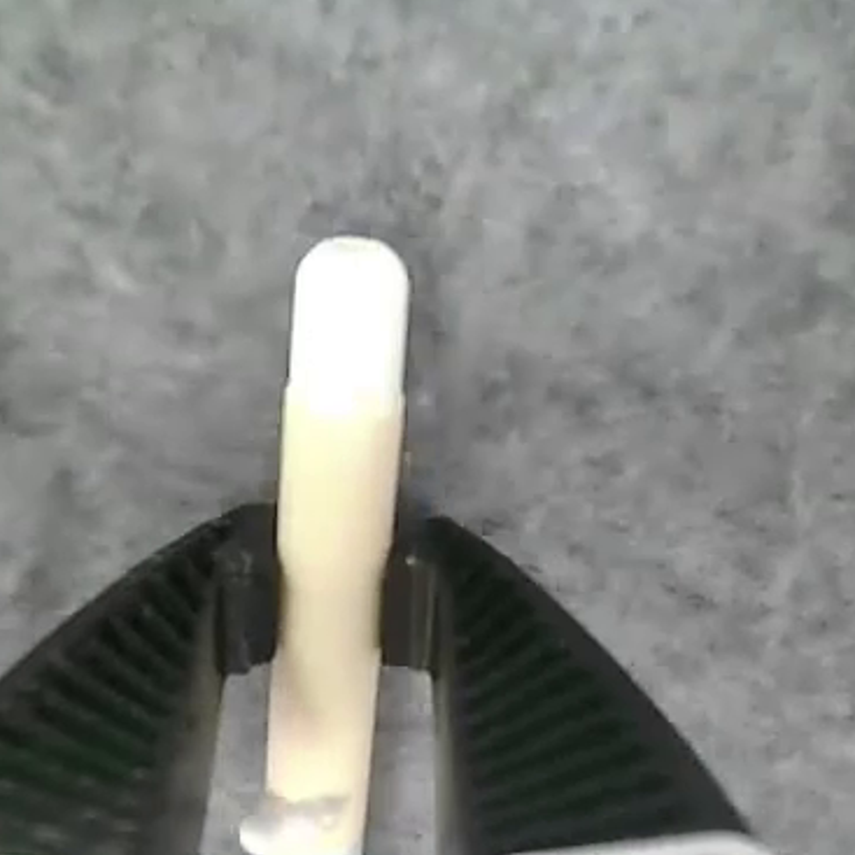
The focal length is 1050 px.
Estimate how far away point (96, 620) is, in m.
0.105
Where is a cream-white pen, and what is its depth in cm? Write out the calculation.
Location: (341, 441)
Edges: (283, 579), (383, 588)
Size in the image = √((383 - 283)² + (588 - 579)²) = 100 px
Actual size ≈ 1.1 cm
Distance from the camera = focal length · actual size / size in the image = 1050 · 1.1 / 100 = 11.6 cm
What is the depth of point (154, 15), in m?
0.102
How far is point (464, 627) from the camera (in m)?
0.108
